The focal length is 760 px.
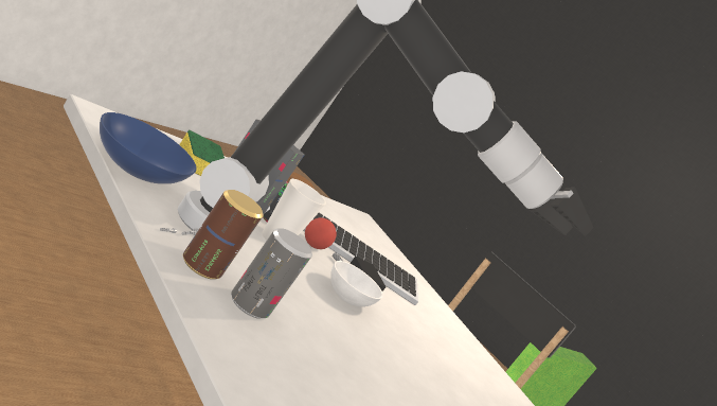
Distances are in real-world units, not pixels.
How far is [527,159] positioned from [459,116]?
0.120 m

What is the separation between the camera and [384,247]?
1812 millimetres

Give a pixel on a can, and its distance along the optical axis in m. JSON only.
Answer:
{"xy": [271, 274], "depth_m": 1.076}

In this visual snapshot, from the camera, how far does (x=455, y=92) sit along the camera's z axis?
1.065 m

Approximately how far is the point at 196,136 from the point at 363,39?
1.669 feet

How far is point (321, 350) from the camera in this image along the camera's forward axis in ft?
3.753

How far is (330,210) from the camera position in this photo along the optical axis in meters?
1.800

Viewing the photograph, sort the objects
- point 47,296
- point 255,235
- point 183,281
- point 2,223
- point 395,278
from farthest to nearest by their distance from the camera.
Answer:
point 2,223
point 47,296
point 395,278
point 255,235
point 183,281

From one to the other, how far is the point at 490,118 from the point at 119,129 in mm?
648

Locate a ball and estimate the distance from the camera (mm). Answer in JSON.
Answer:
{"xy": [320, 233], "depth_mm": 1471}

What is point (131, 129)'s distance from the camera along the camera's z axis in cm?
134.9

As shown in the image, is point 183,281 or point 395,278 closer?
point 183,281

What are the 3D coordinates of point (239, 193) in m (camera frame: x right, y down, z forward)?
(-0.174, -0.014, 1.126)

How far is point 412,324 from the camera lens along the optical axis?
1477mm

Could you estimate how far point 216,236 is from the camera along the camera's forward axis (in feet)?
3.580

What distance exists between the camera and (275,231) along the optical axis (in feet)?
3.567

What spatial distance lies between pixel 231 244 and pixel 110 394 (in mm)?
1371

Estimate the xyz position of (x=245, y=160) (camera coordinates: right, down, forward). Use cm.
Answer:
(-17.9, -6.7, 121.3)

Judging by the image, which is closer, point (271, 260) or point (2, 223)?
point (271, 260)

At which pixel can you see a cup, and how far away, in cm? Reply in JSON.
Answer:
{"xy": [294, 209], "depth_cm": 135.8}
